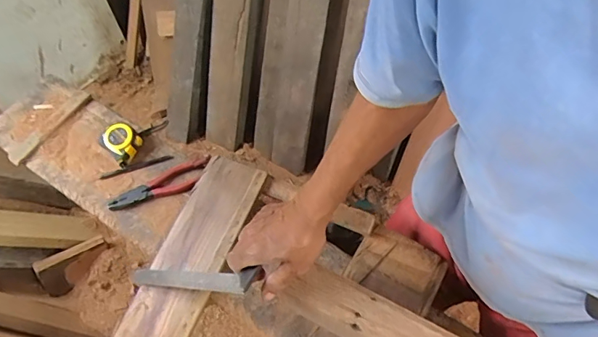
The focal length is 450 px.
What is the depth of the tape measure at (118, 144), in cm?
84.2
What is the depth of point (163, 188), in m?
0.796
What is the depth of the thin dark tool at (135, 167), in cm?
83.7
